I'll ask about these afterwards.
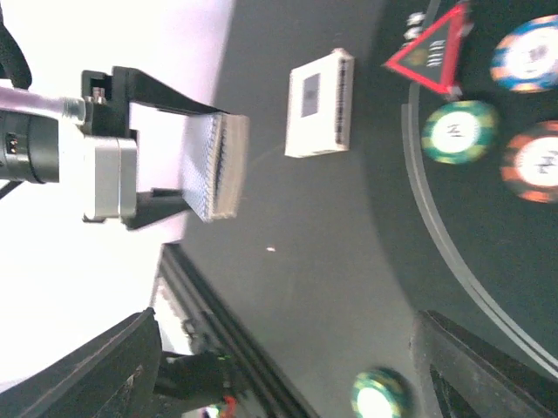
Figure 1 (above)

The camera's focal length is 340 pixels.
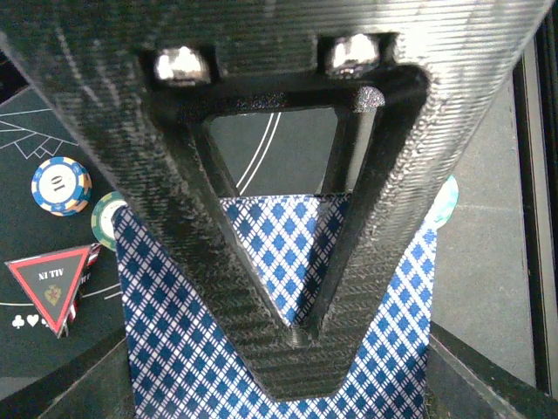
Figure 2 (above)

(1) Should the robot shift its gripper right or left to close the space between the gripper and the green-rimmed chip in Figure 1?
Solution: Right
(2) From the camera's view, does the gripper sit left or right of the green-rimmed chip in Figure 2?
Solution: Right
